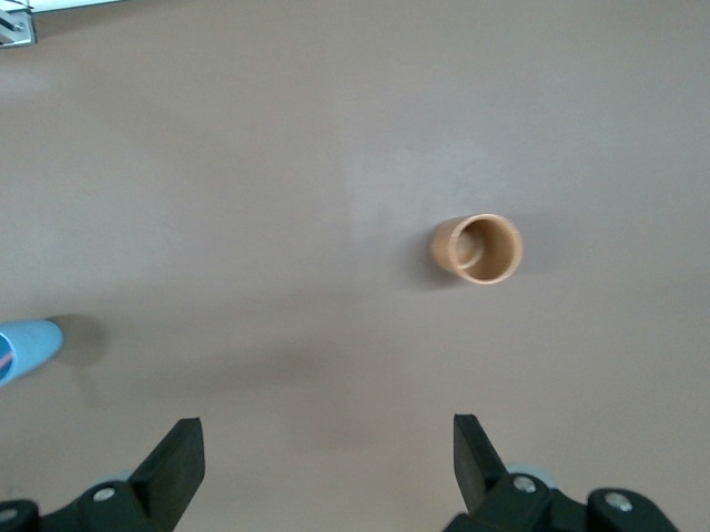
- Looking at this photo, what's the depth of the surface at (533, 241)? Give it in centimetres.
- 61.1 centimetres
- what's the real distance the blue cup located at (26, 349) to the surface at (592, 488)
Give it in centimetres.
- 83.0 centimetres
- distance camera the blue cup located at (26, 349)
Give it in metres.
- 0.560 metres
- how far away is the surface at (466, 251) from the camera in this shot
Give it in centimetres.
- 60.7 centimetres
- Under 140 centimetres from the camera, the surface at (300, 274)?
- yep
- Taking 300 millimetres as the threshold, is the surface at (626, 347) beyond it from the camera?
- yep
